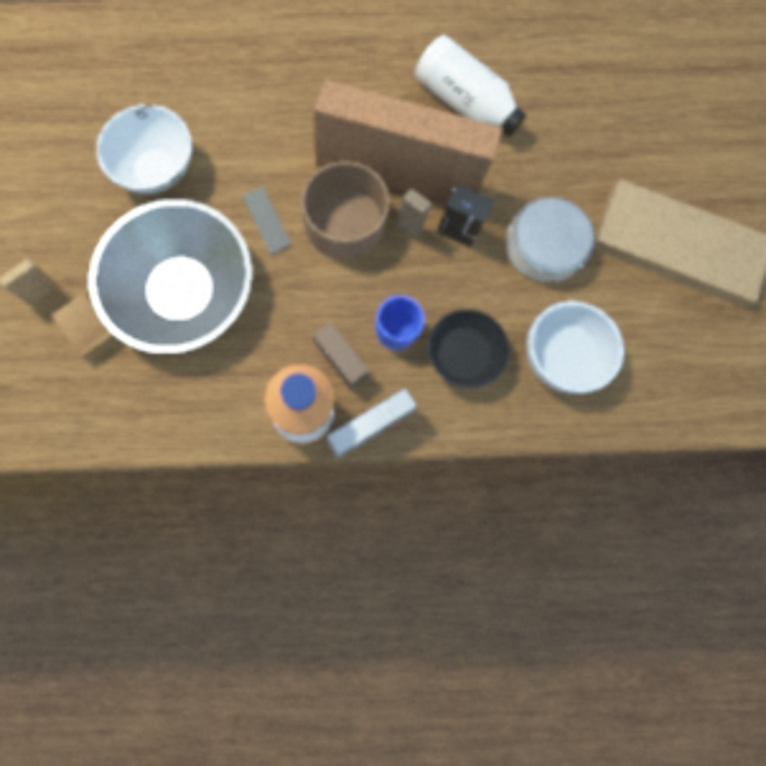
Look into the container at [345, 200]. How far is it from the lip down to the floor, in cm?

5.0

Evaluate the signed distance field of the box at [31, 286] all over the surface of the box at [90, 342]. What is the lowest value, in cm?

3.3

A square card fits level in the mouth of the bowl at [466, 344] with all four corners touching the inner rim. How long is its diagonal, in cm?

7.8

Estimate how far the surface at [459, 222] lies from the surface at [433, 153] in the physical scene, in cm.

7.6

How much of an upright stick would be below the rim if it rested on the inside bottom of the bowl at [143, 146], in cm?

4.7

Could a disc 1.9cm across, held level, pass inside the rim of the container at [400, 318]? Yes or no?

Yes

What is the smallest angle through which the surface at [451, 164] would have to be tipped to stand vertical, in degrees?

0

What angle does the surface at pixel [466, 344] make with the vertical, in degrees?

89

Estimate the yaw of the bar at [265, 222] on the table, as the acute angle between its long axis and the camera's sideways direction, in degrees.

63

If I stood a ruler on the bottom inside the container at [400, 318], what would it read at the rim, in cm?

4.3

